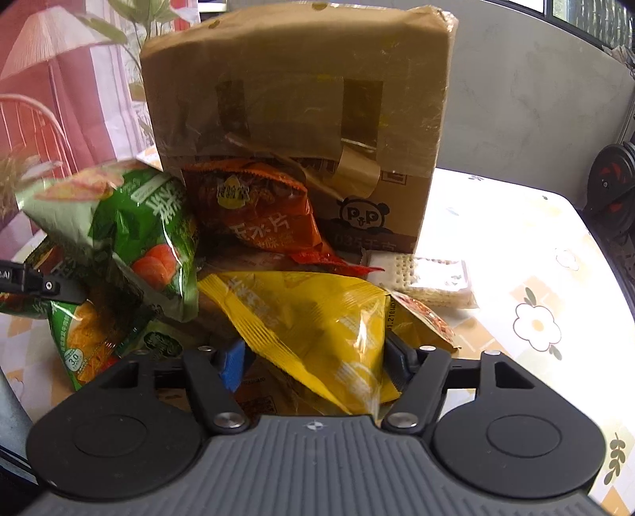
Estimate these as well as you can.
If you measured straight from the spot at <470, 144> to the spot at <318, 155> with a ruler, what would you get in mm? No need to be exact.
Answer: 1434
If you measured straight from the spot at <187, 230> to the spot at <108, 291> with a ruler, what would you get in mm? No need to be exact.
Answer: 91
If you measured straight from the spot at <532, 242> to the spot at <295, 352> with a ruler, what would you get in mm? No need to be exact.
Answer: 345
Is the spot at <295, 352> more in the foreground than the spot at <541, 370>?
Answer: yep
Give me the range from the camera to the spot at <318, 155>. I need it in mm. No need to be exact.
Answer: 229
